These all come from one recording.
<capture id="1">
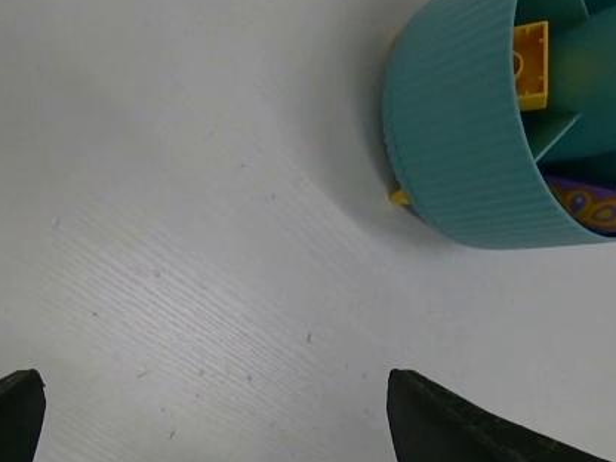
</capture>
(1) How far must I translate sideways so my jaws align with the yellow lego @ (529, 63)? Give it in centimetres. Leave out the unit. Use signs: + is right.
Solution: +13.5
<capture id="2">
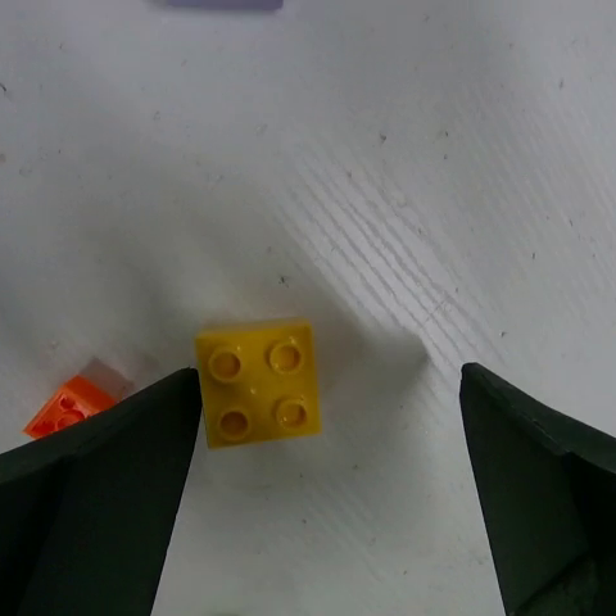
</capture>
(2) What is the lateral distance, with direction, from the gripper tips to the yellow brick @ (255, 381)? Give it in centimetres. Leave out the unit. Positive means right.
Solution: -2.0
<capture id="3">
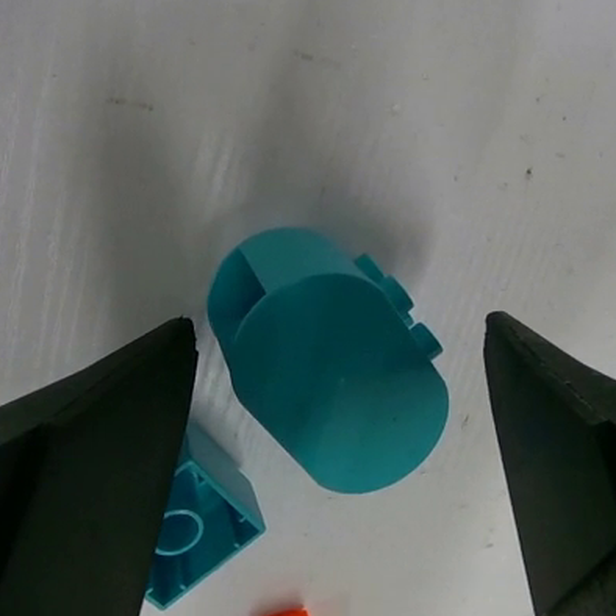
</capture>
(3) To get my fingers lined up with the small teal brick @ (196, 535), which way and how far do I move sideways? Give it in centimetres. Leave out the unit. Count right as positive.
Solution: -3.4
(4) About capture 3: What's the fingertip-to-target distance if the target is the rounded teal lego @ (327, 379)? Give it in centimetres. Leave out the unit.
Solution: 1.8
